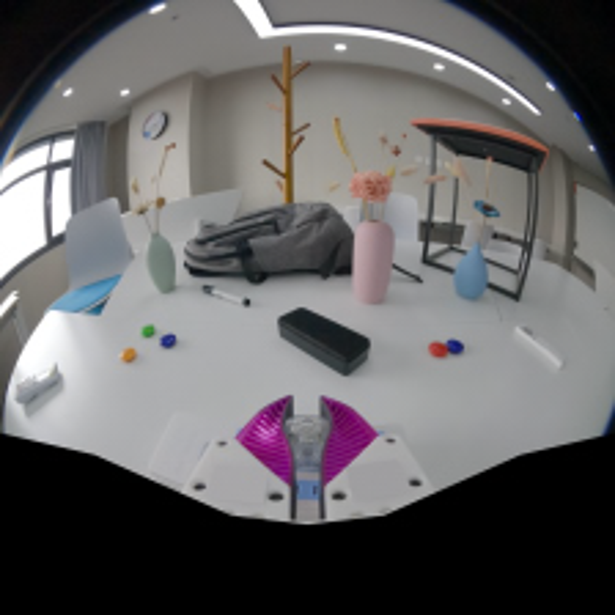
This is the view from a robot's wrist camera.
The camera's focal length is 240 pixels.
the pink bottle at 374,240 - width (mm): 67
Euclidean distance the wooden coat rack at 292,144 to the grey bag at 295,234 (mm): 713
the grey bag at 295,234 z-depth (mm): 542
